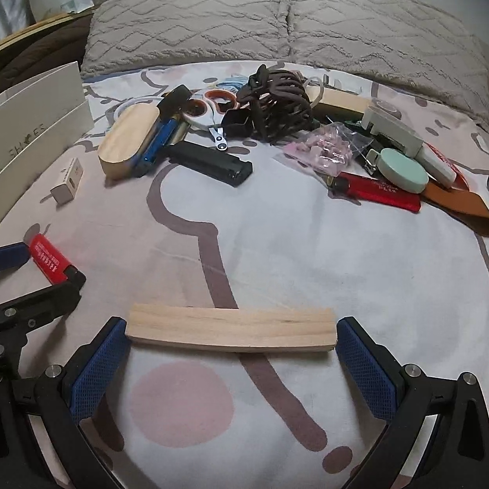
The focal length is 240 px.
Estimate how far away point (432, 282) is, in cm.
11.2
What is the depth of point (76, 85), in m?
0.228
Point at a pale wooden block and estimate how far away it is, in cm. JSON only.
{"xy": [231, 328], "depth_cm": 9.9}
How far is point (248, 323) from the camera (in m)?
0.100
